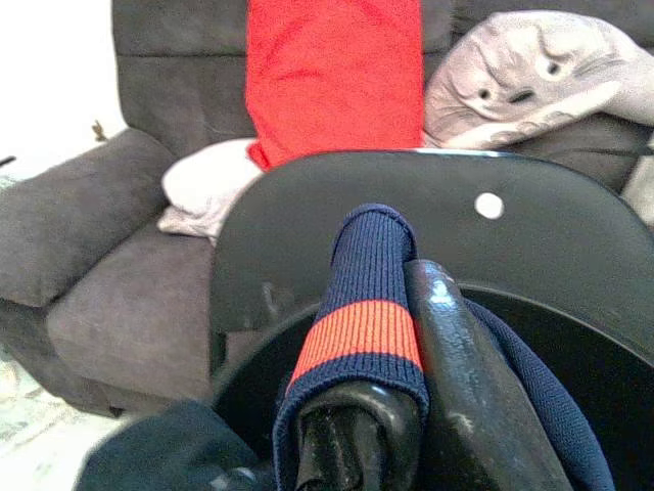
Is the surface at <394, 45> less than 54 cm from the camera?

no

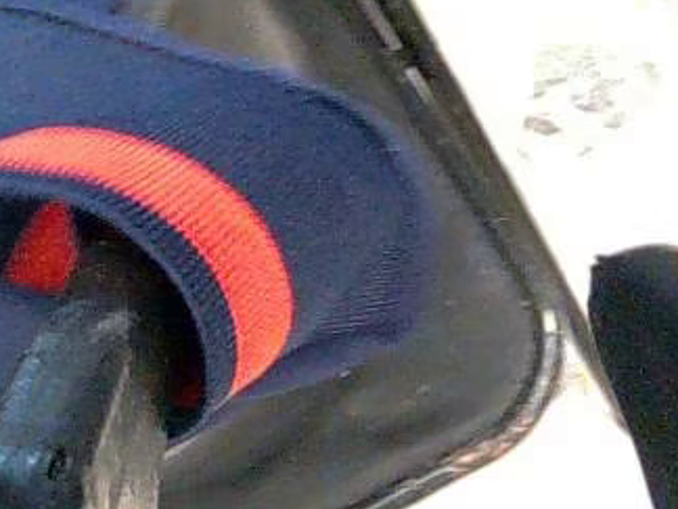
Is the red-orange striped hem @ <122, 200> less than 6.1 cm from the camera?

no

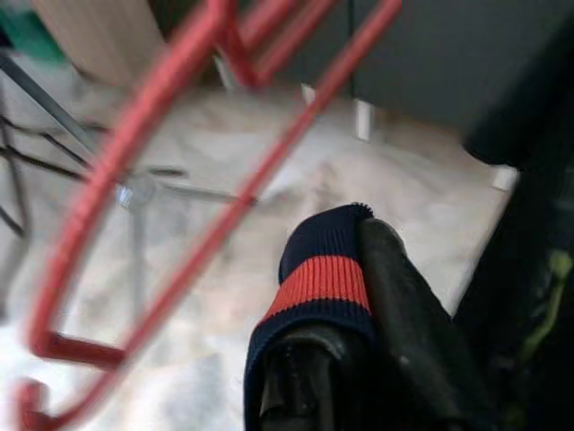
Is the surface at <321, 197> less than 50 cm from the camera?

no

